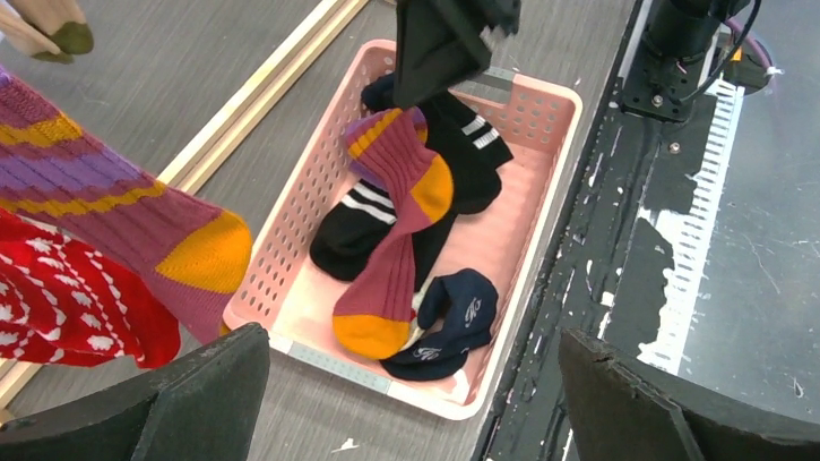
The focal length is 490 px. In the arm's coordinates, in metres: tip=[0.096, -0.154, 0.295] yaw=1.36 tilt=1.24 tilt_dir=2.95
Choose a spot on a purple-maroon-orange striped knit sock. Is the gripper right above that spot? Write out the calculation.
Purple-maroon-orange striped knit sock: pixel (386, 146)
Spot straight below the gripper: (435, 406)
Gap right in the picture ≈ -0.040 m
Gap up in the picture ≈ 0.222 m
Picture right, in the arm's axes = (cos(yaw), sin(yaw)) = (cos(1.36), sin(1.36)) = (0.209, 0.978)
Picture up, in the arm's axes = (-sin(yaw), cos(yaw)) = (-0.978, 0.209)
Move = gap right * picture right + gap up * picture up = -0.040 * (0.209, 0.978) + 0.222 * (-0.978, 0.209) = (-0.225, 0.007) m
Target = tip + move = (0.096, -0.154) + (-0.225, 0.007) = (-0.129, -0.147) m
Length of the move = sqrt((-0.225)^2 + 0.007^2) = 0.225 m
Lined up (within 0.02 m)? 0.225 >= 0.02, so no
